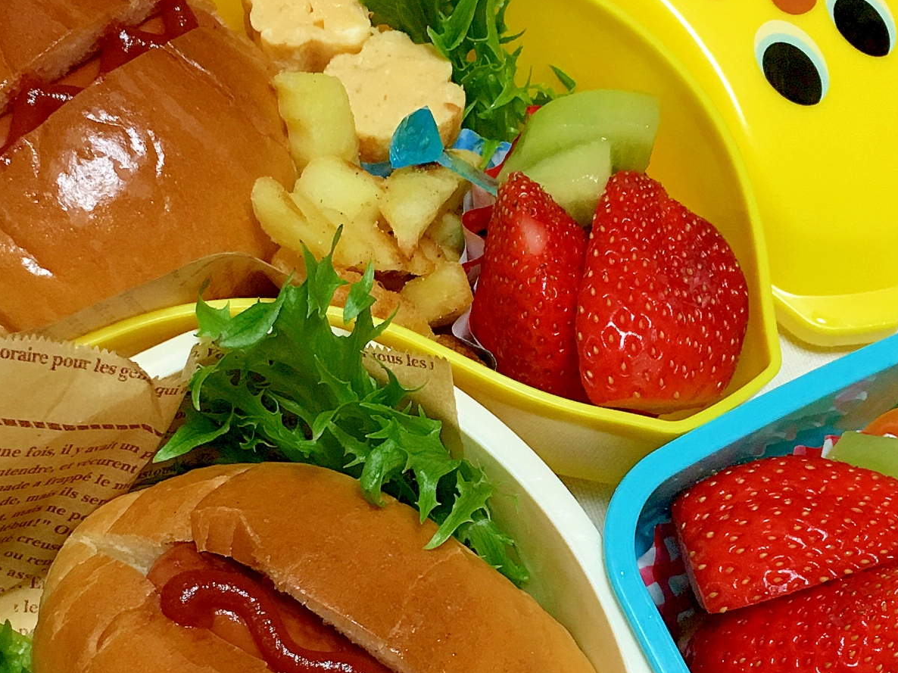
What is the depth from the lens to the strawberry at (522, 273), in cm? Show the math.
Edge pixels: (527, 176), (525, 383)
True span across the line of sight ≈ 4.4 cm
Apparent span = √((527 - 525)² + (383 - 176)²) = 207 px
Focal length ≈ 1700 px
Distance = focal length · true span / apparent span = 1700 · 4.4 / 207 = 36.1 cm
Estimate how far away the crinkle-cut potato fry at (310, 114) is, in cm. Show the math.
Edge pixels: (283, 71), (304, 167)
True span across the line of sight ≈ 2.1 cm
Apparent span = √((304 - 283)² + (167 - 71)²) = 98 px
Distance = focal length · true span / apparent span = 1700 · 2.1 / 98 = 36.4 cm
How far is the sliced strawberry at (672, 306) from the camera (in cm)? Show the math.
Edge pixels: (642, 172), (642, 411)
True span across the line of sight ≈ 4.9 cm
Apparent span = 411 - 172 = 239 px
Distance = focal length · true span / apparent span = 1700 · 4.9 / 239 = 34.9 cm
